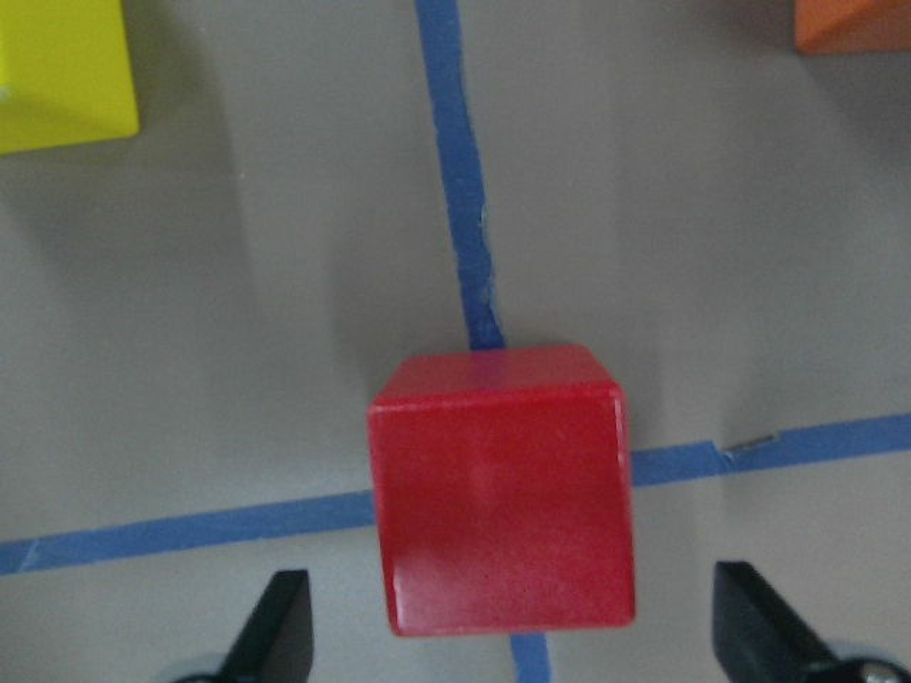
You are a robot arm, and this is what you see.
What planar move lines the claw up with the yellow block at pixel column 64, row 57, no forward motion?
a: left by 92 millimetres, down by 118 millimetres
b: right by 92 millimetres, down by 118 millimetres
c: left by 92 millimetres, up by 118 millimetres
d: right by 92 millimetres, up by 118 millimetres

c: left by 92 millimetres, up by 118 millimetres

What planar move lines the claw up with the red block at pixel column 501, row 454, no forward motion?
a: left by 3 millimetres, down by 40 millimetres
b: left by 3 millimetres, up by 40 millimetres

b: left by 3 millimetres, up by 40 millimetres

